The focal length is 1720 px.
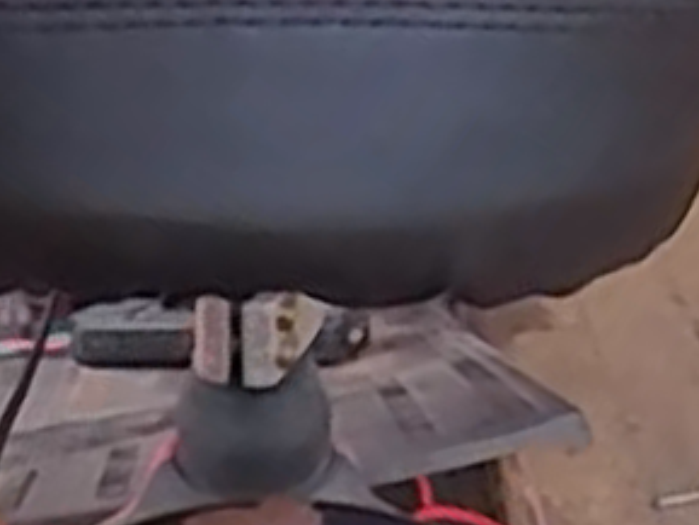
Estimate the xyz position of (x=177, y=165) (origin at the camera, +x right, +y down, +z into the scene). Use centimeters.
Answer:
(-2.8, -1.6, 28.5)

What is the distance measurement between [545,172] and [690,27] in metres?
0.04

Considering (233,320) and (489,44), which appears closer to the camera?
(489,44)

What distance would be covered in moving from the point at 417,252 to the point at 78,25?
6.7 centimetres

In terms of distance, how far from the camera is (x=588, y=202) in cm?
30.7

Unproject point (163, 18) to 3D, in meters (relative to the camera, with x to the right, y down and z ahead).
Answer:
(-0.030, -0.039, 0.282)

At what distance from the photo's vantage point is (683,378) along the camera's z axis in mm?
1439

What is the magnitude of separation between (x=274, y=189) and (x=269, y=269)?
0.02 meters

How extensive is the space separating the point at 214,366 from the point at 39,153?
0.506 ft

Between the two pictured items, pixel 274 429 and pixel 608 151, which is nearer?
pixel 608 151

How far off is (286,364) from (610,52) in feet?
0.53

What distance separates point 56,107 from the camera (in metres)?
0.28

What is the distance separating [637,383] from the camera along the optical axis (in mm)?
1426

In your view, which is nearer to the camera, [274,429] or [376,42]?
[376,42]

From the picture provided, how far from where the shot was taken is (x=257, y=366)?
0.43 m

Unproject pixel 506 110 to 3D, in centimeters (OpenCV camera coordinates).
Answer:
(2.7, -2.6, 29.3)

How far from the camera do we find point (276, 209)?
11.33 inches

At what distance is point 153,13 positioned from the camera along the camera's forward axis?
0.28 meters

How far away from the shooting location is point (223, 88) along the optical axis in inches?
11.19

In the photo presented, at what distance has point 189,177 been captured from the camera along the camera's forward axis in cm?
28.6

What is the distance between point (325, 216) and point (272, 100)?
0.02m
